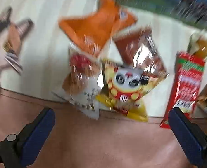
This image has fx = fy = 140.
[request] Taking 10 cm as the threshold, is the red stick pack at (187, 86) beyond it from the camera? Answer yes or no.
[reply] Yes
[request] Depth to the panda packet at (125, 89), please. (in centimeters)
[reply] 17.8
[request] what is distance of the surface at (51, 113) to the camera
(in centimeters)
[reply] 10.0
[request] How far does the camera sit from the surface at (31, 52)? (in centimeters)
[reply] 19.1
